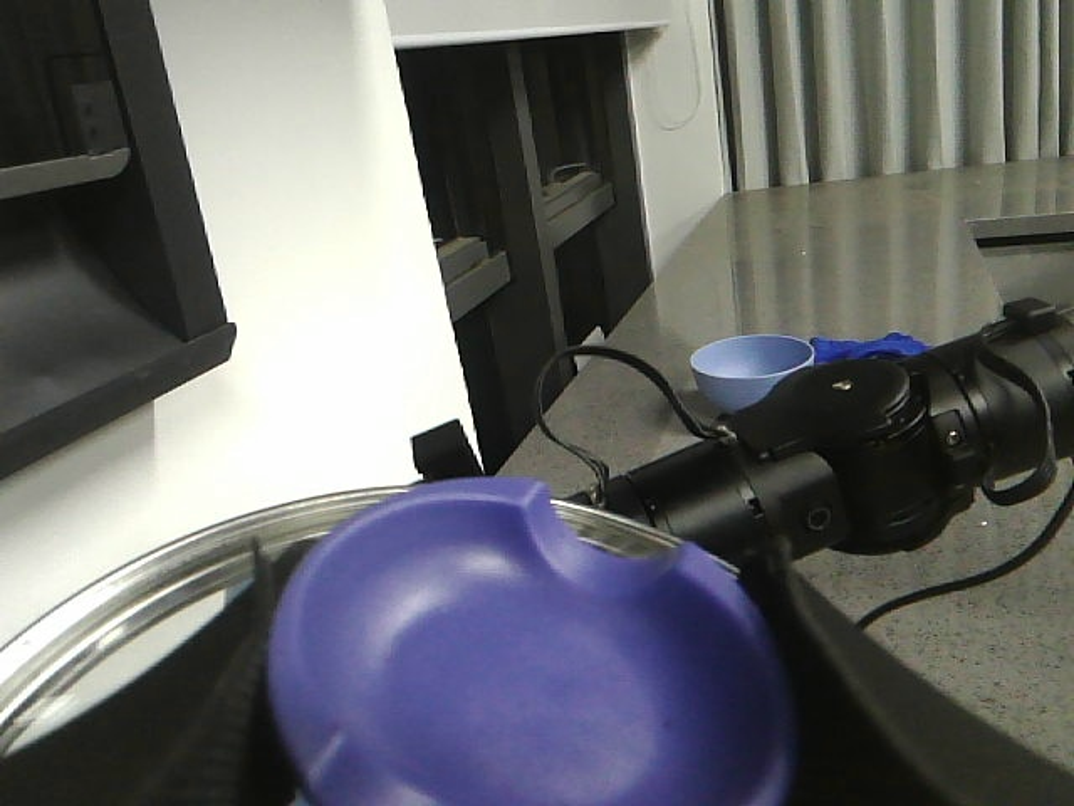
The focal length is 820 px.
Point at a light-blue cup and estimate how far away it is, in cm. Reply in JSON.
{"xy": [762, 356], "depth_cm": 104.7}
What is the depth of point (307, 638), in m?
0.084
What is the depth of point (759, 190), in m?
2.567
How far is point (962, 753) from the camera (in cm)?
6.6
